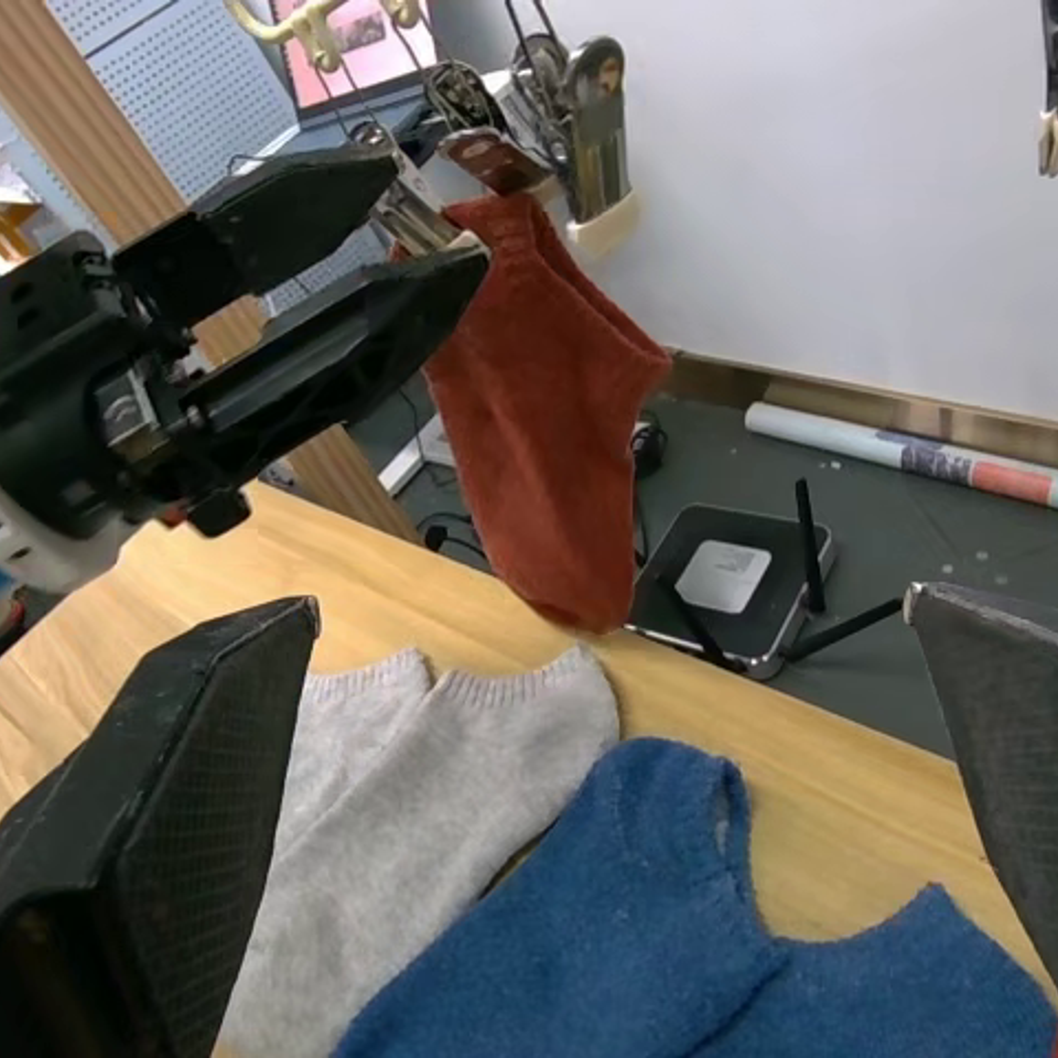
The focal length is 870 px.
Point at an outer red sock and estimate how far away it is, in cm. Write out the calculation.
Pixel: (543, 380)
Endpoints: (436, 396), (632, 423)
Size in the image = √((632 - 436)² + (423 - 396)²) = 198 px
Real size ≈ 7.0 cm
Depth = focal length · real size / size in the image = 870 · 7.0 / 198 = 30.8 cm
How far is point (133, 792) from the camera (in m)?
0.064
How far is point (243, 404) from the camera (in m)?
0.189
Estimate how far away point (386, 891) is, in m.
0.316
